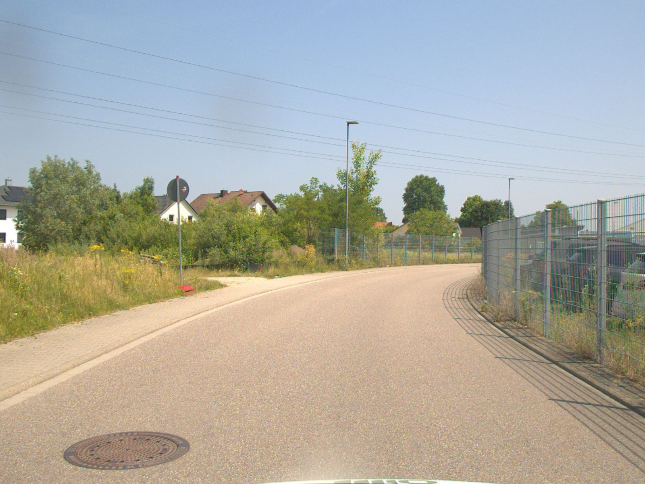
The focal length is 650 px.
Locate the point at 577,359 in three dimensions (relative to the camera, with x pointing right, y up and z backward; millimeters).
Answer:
(3429, -1510, -8632)

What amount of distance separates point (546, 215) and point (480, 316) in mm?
3766

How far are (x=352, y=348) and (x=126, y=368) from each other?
3.17 meters

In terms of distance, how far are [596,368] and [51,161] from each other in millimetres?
57122

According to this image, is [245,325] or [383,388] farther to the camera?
[245,325]

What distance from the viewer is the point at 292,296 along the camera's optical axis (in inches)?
702

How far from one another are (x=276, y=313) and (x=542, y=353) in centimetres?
596

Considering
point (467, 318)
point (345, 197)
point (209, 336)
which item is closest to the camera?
point (209, 336)

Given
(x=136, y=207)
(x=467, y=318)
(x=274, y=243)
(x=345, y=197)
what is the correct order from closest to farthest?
(x=467, y=318) < (x=274, y=243) < (x=345, y=197) < (x=136, y=207)

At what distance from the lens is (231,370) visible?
24.7 feet

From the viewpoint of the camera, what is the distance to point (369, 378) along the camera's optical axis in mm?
7268

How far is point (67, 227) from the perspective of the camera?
54.4 meters

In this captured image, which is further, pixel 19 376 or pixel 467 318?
pixel 467 318

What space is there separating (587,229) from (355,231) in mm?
27688

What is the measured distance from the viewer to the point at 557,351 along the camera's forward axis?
366 inches

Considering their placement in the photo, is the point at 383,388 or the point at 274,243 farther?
the point at 274,243

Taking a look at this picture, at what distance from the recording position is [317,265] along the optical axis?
3106 centimetres

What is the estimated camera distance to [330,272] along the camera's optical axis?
30.7 m

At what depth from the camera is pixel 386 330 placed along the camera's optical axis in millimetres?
11350

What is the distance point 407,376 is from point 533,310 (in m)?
5.64

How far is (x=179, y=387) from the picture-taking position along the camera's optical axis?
666 cm

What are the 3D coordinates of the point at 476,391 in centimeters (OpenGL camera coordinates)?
(164, -152, -688)

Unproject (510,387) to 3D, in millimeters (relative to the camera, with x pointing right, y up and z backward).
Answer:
(2060, -1517, -7047)
